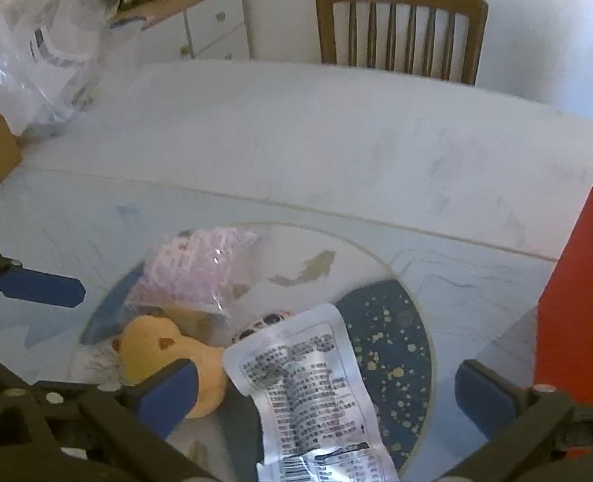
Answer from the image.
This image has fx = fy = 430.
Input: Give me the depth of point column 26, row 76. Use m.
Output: 0.46 metres.
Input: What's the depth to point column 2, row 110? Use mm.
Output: 464 millimetres.
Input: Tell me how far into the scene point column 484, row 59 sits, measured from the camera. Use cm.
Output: 103 centimetres.
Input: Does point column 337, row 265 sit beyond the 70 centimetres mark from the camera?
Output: Nope.
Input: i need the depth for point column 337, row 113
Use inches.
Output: 19 inches.
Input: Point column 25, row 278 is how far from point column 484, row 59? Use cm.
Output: 118 centimetres.
